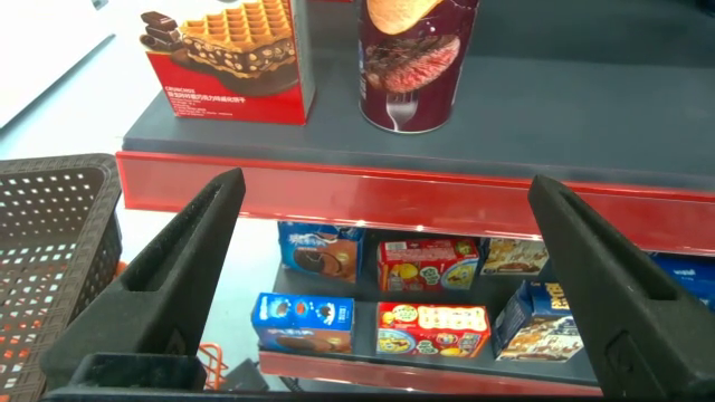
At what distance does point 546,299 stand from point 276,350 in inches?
14.00

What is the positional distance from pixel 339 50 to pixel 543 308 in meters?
0.343

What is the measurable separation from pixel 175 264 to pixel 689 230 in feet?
0.891

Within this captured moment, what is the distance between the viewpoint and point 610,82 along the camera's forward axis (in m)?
0.268

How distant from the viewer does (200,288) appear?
0.096 meters

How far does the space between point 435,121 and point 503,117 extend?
0.164ft

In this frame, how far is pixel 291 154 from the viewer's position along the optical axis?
0.228 m

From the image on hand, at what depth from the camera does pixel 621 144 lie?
225 mm

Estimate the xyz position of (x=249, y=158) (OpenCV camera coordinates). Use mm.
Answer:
(-68, -30, 232)

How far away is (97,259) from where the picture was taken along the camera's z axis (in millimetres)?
255

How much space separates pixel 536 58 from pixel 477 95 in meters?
0.076

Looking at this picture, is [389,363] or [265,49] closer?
[265,49]

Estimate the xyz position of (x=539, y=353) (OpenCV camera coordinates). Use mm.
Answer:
(235, 190, 468)

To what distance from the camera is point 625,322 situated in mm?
81

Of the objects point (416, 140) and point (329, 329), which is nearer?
point (416, 140)

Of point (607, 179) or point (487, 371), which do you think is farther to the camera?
point (487, 371)

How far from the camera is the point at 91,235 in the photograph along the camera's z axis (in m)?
0.254

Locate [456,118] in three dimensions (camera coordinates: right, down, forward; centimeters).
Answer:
(6.6, -5.8, 24.2)

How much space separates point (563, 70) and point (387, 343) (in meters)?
0.372

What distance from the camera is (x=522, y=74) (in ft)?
0.901

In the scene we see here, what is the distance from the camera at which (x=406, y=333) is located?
46.5 centimetres
